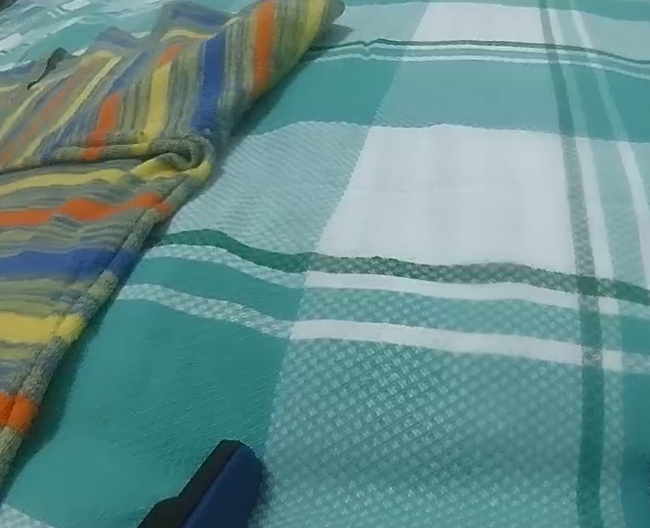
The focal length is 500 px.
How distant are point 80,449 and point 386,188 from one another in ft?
0.39

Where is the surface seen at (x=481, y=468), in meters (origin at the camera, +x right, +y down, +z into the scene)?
(0.029, 0.040, 0.087)

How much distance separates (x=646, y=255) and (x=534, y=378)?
5.7 centimetres

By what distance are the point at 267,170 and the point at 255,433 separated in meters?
0.10

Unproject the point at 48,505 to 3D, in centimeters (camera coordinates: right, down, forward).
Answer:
(-6.9, 5.2, 9.3)

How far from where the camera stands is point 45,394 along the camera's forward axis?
4.62 inches

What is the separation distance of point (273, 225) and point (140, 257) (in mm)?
44

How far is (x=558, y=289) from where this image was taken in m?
0.12

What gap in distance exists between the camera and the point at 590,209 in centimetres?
13.6

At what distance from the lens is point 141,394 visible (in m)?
0.11

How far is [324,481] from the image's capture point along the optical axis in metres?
0.09

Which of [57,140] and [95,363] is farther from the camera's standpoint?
[57,140]

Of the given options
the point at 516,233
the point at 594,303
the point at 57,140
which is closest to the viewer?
the point at 594,303

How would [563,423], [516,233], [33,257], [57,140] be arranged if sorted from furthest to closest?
[57,140] → [33,257] → [516,233] → [563,423]

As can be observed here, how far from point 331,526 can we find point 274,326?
52 millimetres

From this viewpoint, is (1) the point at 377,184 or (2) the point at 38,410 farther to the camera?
(1) the point at 377,184

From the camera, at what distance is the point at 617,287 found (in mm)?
112

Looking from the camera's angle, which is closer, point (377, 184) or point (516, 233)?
point (516, 233)

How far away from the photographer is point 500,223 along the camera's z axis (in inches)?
5.44

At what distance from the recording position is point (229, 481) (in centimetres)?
8.8

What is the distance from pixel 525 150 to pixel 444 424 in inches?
4.38

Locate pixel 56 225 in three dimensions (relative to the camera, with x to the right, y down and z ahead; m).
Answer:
(-0.101, -0.016, 0.165)

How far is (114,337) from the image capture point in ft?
0.42
